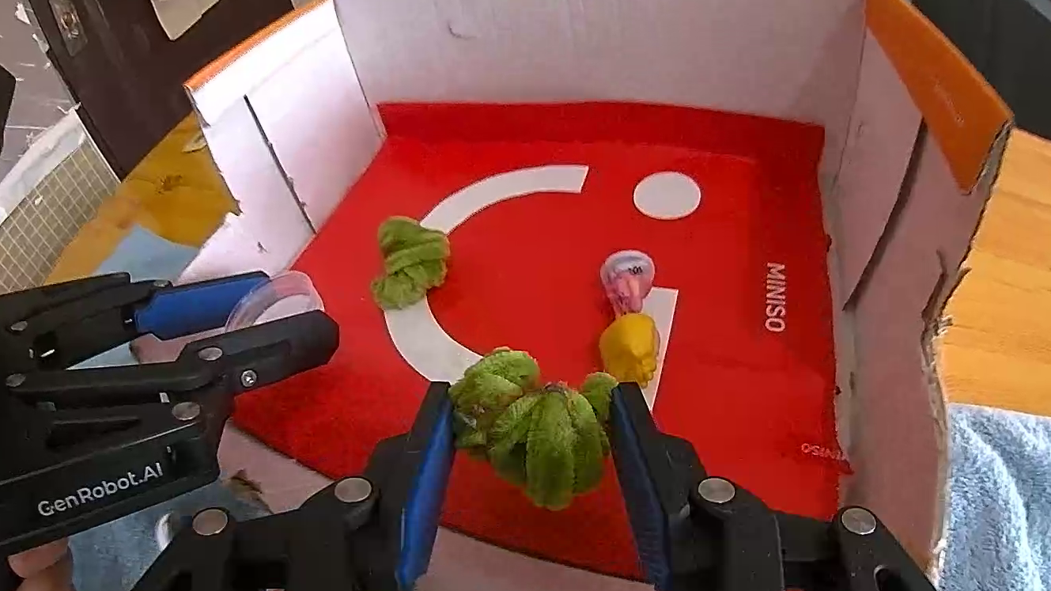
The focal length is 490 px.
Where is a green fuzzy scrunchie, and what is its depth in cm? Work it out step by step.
Position in the image: (413, 251)
Edge pixels: (405, 306), (416, 220)
Apparent size = sqrt((416 - 405)^2 + (306 - 220)^2) = 87 px
Physical size: about 3.6 cm
Distance = focal length * physical size / apparent size = 490 * 3.6 / 87 = 20.3 cm
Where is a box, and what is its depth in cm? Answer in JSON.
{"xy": [597, 29], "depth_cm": 21.3}
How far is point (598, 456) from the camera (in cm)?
10.0
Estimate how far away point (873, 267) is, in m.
0.15
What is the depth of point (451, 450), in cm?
10.4
